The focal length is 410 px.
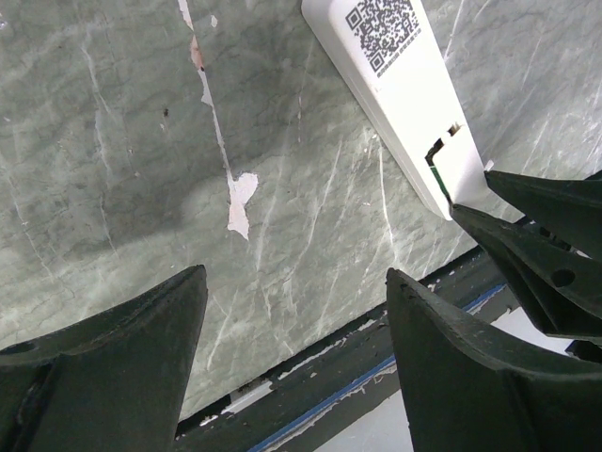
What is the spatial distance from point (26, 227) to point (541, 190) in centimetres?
21.6

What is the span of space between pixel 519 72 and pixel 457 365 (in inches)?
8.58

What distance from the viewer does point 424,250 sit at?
0.902 ft

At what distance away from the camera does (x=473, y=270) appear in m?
0.329

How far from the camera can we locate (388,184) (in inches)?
8.75

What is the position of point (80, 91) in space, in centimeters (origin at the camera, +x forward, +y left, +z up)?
(12.6, 6.8, 4.1)

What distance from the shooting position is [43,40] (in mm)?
115

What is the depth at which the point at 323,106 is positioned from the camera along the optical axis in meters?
0.175

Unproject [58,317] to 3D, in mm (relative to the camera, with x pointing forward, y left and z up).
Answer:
(160, 95, -36)

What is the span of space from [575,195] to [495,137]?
87mm

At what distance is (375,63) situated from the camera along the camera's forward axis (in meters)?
0.151

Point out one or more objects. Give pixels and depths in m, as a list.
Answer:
- bench (84,141): 0.133 m
- remote control (403,66): 0.159 m

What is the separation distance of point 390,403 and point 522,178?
0.822ft

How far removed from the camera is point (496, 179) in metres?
0.216

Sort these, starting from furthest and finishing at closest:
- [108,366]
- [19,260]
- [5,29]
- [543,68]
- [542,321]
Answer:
[543,68]
[542,321]
[19,260]
[5,29]
[108,366]

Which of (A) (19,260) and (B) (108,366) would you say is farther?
(A) (19,260)

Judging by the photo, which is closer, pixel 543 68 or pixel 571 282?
pixel 571 282

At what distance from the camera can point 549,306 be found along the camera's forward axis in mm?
184
